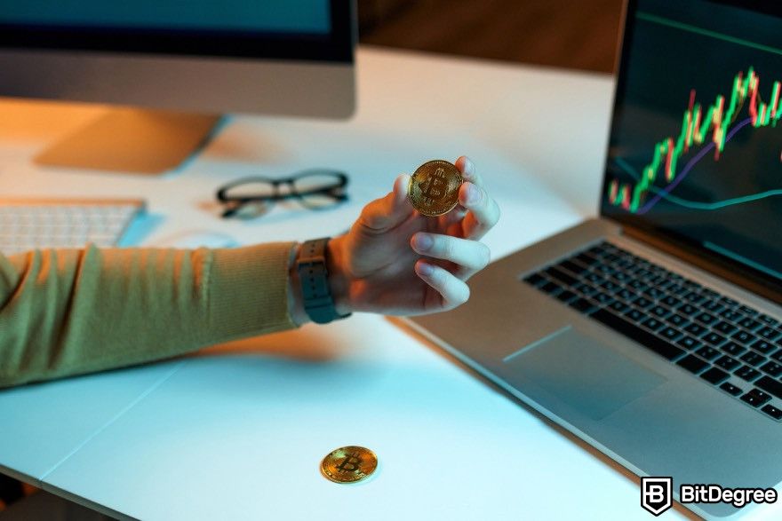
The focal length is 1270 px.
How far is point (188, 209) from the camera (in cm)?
119.7
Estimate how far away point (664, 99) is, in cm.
105.3
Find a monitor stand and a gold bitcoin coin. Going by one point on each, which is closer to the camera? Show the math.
Monitor stand: pixel (132, 142), depth ≈ 131.6 cm
Gold bitcoin coin: pixel (434, 187), depth ≈ 91.6 cm
Compare the depths: 91.6 < 131.6
Answer: gold bitcoin coin
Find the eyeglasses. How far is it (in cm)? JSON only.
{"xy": [282, 190], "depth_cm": 122.1}
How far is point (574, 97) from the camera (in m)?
1.387
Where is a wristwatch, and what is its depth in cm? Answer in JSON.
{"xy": [316, 281], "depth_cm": 98.8}
